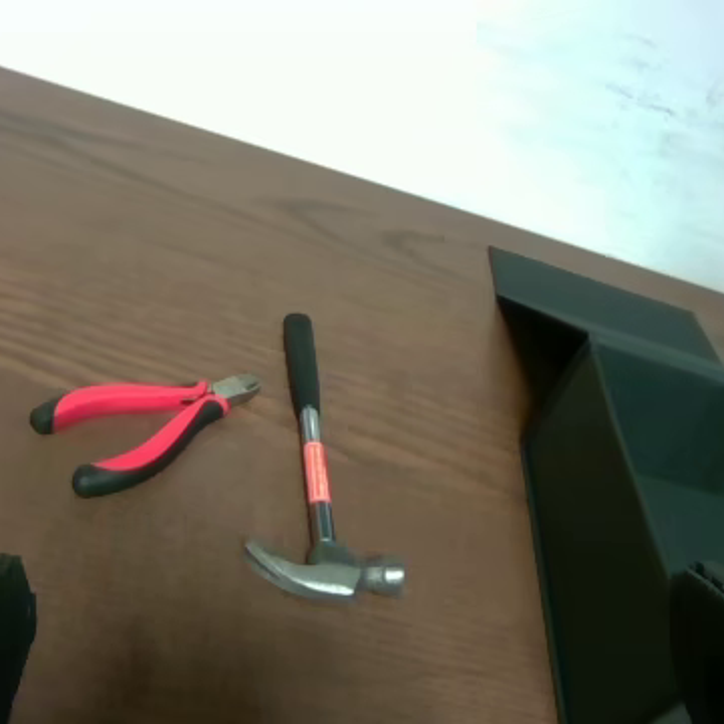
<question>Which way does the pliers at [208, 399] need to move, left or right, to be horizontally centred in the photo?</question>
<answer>Right.</answer>
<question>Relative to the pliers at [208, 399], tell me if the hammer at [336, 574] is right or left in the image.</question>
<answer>Right.</answer>
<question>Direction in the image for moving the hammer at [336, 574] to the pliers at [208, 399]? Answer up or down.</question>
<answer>Up.</answer>
